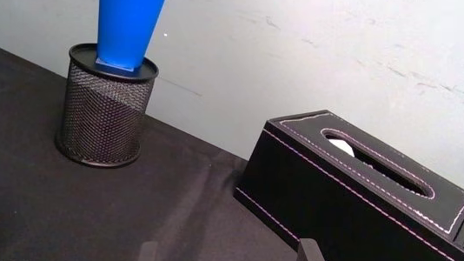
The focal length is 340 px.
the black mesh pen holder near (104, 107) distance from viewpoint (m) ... 0.31
